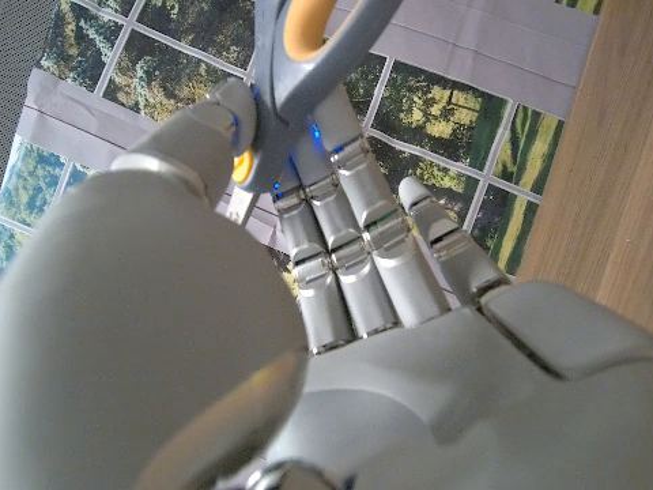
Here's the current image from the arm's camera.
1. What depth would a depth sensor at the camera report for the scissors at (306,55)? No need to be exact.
That's 9 cm.
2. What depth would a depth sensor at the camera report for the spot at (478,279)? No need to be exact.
That's 10 cm.
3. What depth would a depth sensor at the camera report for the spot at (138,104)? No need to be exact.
That's 49 cm.
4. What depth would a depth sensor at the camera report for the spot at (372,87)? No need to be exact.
That's 49 cm.
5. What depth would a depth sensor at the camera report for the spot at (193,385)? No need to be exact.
That's 4 cm.
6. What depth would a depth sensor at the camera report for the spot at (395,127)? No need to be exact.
That's 48 cm.
